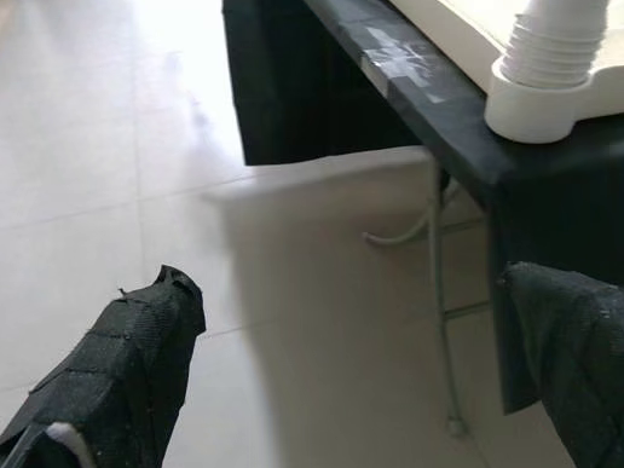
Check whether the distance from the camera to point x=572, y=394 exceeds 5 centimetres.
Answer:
yes
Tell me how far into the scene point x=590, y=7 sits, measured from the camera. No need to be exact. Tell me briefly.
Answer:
Looking through the camera, point x=590, y=7 is about 26 centimetres away.
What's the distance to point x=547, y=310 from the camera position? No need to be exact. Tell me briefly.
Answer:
In this image, the depth of point x=547, y=310 is roughly 9 centimetres.
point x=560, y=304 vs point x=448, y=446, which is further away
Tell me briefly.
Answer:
Between point x=560, y=304 and point x=448, y=446, the more distant from the lens is point x=448, y=446.
